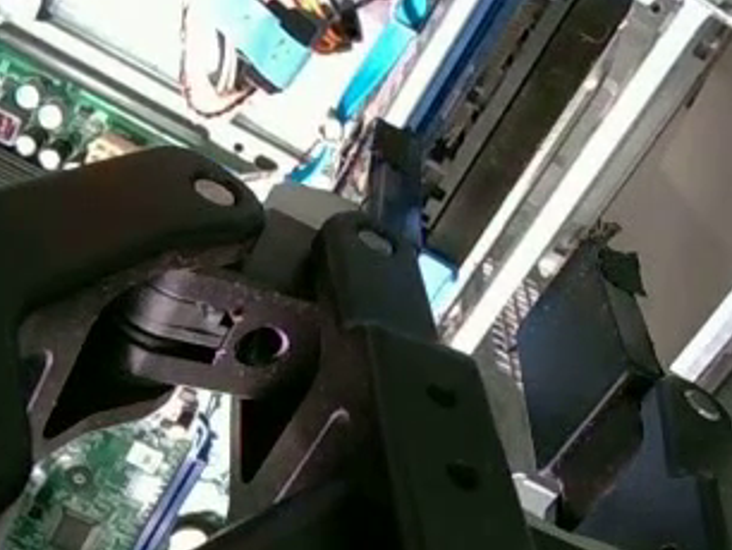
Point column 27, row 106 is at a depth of 334mm.
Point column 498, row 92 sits 192mm from the camera.
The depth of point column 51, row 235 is 89mm.
